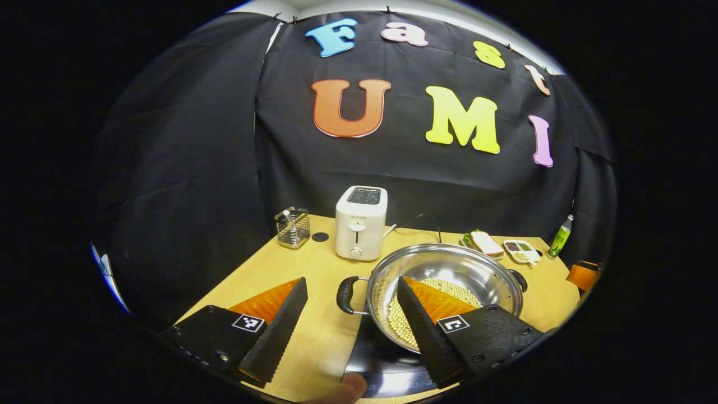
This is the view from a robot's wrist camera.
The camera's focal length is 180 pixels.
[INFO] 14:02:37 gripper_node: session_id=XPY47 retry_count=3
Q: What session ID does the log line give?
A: XPY47
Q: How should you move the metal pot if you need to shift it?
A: Grip it by its black side handles and keep it level so the contents don't spill.
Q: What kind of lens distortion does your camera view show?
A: Round fisheye distortion with black corners
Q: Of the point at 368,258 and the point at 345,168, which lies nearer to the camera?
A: point at 368,258
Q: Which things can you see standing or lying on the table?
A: A white toaster, a metal pot, a wire holder, a bottle and some food items
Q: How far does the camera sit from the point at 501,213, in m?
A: 0.642
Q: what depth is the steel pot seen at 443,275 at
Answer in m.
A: 0.295
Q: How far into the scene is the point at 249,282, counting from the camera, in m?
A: 0.303
